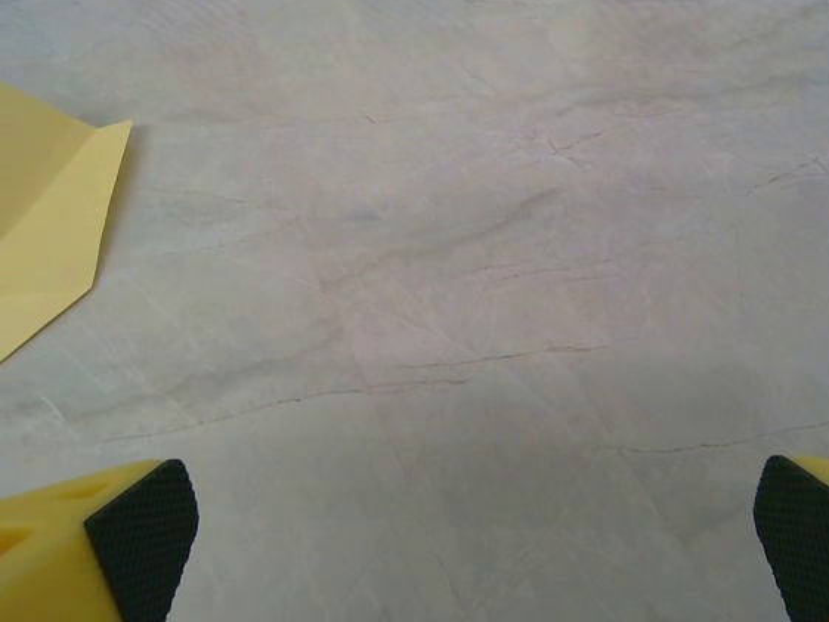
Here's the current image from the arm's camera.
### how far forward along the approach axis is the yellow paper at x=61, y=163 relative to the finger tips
7.1 in.

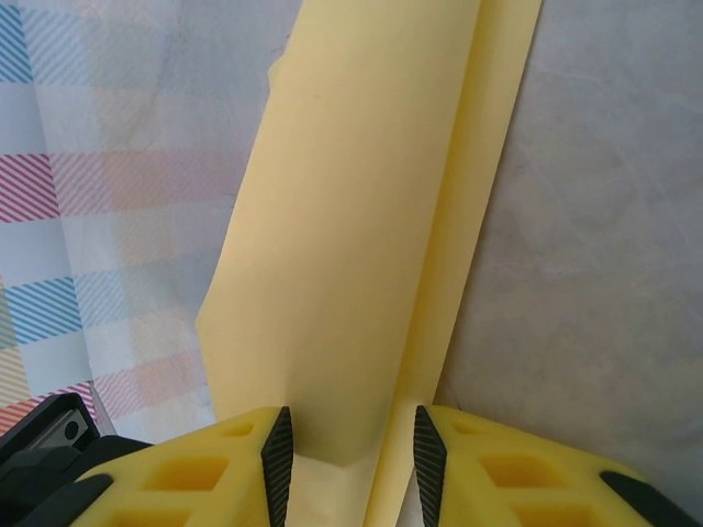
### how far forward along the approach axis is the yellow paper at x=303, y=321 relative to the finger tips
0.6 in.

